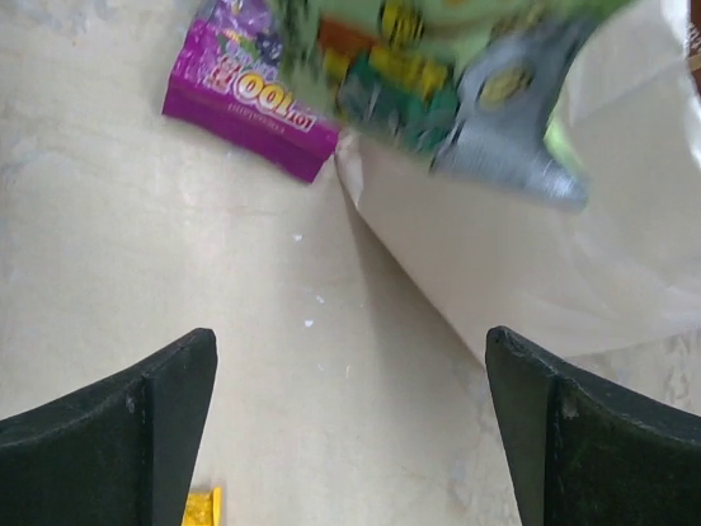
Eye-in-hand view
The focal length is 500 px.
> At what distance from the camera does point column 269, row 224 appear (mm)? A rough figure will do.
~412 mm.
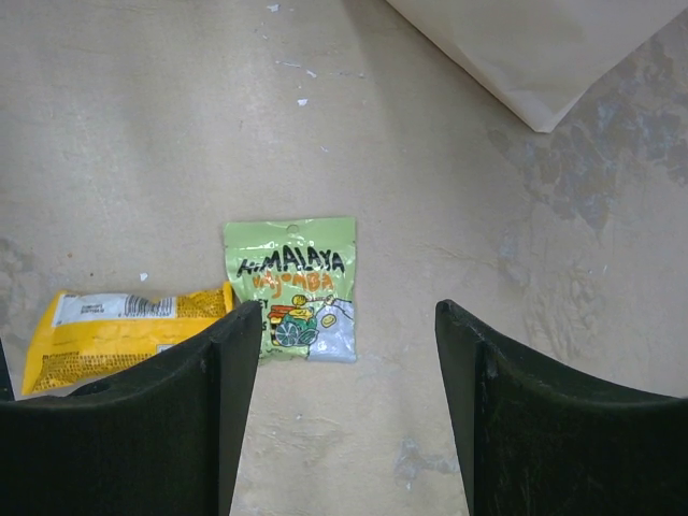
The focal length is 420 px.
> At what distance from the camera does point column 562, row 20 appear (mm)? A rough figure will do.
~244 mm.
